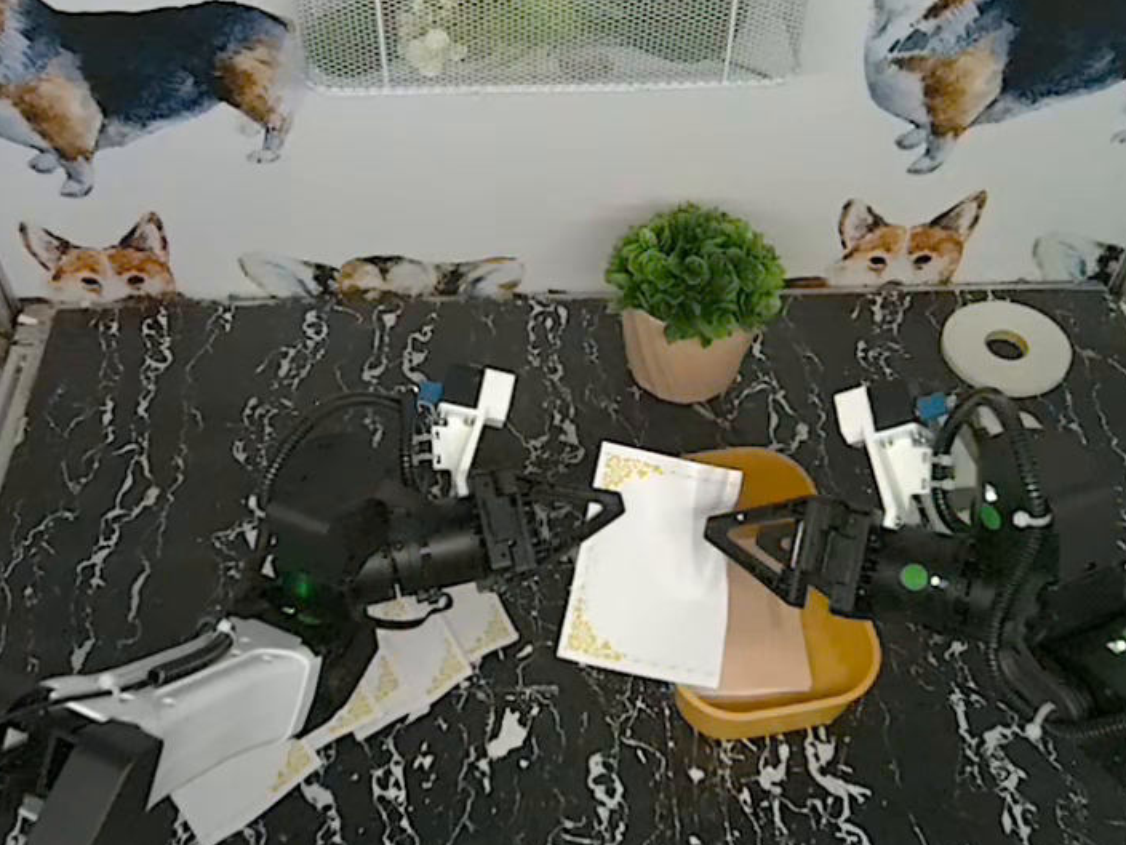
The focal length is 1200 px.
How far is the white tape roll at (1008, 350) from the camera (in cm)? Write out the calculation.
True size ≈ 13.1 cm
Opposite edges: (941, 350), (1074, 350)
Size in the image = 1074 - 941 = 133 px
Depth = focal length · true size / size in the image = 1200 · 13.1 / 133 = 118.2 cm
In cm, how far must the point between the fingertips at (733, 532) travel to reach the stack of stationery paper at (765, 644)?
24.0
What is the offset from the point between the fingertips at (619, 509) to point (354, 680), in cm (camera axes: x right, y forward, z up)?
-16.5, -7.7, -9.5
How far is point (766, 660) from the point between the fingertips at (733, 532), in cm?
23.0
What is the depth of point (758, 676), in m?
0.95
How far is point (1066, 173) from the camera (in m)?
1.17
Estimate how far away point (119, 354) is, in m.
1.21
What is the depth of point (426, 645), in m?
0.96
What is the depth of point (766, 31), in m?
0.97
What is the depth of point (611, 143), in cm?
113.3
